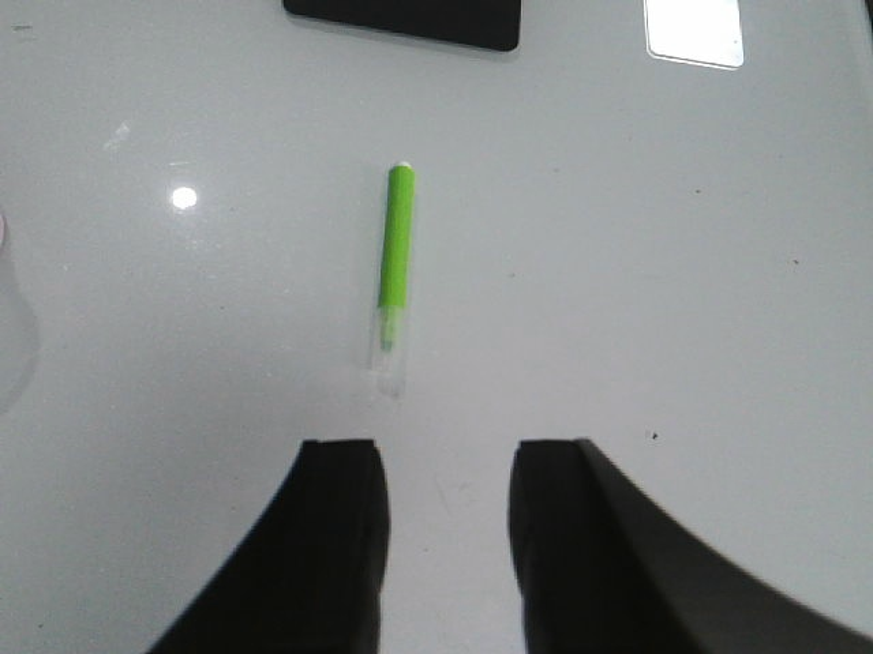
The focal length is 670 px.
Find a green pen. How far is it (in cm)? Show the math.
Location: (389, 330)
Endpoints: (386, 380), (399, 163)
Size in the image = sqrt((399 - 386)^2 + (380 - 163)^2) = 217 px
Actual size ≈ 13.6 cm
Depth = focal length * actual size / size in the image = 670 * 13.6 / 217 = 42.0 cm
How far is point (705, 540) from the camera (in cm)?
36.6
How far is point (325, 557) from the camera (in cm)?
8.2
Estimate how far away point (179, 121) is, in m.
0.41
